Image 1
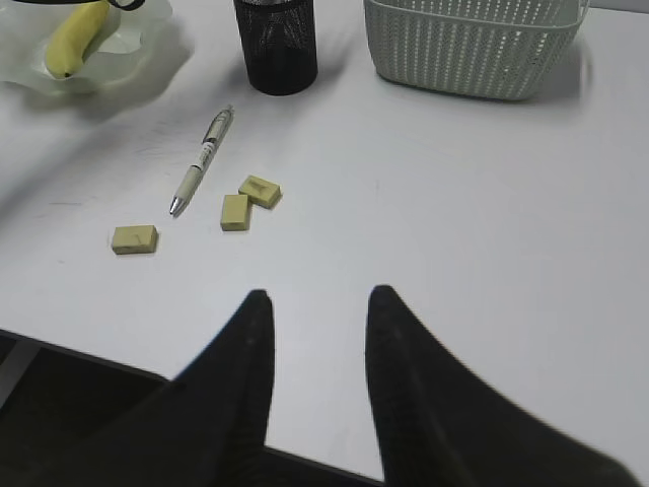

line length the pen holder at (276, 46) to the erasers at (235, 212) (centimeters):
17.4
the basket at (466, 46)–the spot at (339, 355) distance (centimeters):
28.8
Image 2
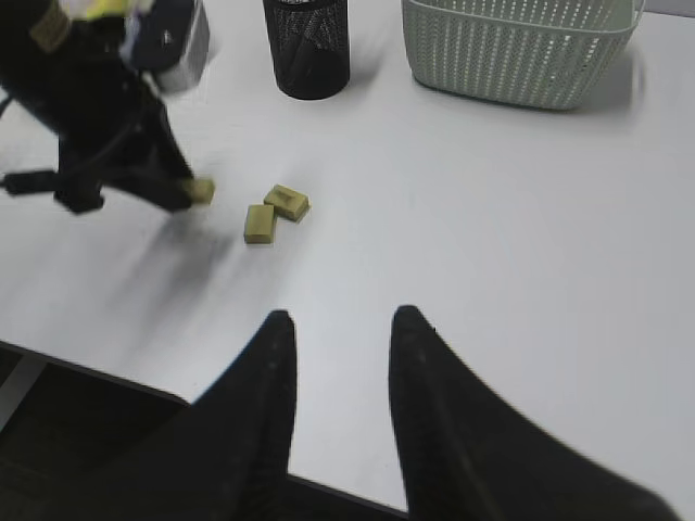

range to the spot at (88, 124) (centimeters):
27.9
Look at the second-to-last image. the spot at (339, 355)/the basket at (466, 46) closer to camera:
spot at (339, 355)
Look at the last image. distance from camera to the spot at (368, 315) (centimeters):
35.9
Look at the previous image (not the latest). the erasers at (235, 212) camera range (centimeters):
39.8
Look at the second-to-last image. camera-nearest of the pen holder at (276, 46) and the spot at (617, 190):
spot at (617, 190)
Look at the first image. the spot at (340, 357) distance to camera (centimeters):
33.1
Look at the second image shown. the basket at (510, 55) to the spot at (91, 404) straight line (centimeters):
106.8
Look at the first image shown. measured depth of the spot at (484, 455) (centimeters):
6.0
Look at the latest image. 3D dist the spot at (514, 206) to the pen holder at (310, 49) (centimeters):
22.3
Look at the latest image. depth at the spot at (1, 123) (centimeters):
50.4
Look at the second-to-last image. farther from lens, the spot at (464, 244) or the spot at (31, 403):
spot at (31, 403)
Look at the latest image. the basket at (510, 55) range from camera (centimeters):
43.9
